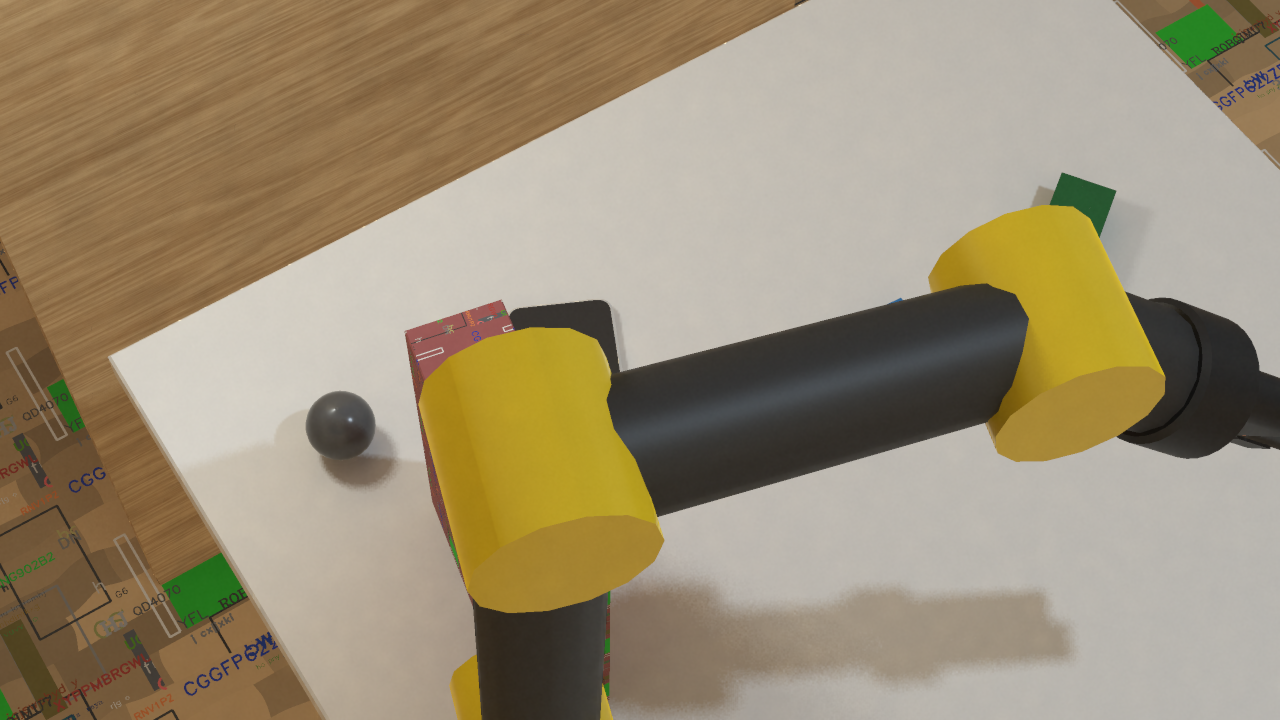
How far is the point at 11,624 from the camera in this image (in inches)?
85.41

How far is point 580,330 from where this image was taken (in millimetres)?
1371

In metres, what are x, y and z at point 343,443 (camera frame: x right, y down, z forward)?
(-0.189, 0.053, 1.296)

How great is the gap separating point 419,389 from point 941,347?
39.4cm

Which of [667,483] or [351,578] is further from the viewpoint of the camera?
[351,578]

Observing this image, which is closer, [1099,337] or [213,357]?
[1099,337]

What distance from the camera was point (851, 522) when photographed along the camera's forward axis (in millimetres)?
1311

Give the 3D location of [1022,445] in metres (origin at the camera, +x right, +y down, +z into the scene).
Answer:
(0.169, 0.038, 0.896)

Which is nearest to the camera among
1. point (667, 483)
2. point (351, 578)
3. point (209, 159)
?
point (667, 483)

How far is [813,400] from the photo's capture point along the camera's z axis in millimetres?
825

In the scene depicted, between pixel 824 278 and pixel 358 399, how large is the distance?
0.335 metres

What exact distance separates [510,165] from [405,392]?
0.649ft

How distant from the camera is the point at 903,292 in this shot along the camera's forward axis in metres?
1.401

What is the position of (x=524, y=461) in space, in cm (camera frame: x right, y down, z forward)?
(-4.4, 3.8, 76.7)

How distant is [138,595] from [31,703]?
0.514 feet

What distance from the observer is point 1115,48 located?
4.964 ft

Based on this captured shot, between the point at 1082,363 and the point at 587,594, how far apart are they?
0.230m

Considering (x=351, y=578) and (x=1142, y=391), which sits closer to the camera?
(x=1142, y=391)

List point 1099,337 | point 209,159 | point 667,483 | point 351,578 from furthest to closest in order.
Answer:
point 209,159
point 351,578
point 1099,337
point 667,483

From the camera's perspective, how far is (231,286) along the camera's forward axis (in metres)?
1.846

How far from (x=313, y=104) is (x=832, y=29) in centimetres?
46.4

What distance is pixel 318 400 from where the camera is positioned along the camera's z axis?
130.7 centimetres

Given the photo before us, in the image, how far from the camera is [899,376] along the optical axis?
2.761 feet
